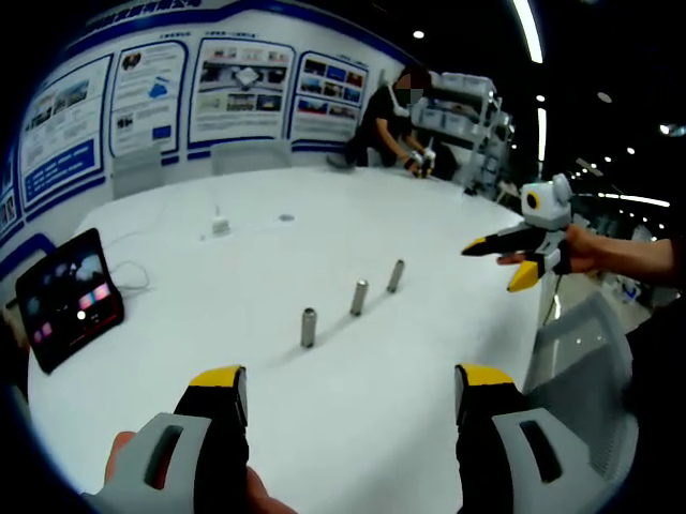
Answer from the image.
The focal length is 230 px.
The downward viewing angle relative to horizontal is 32 deg.
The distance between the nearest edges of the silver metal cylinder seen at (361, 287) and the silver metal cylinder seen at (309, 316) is 2.9 inches.
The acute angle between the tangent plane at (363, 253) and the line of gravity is 90 deg.
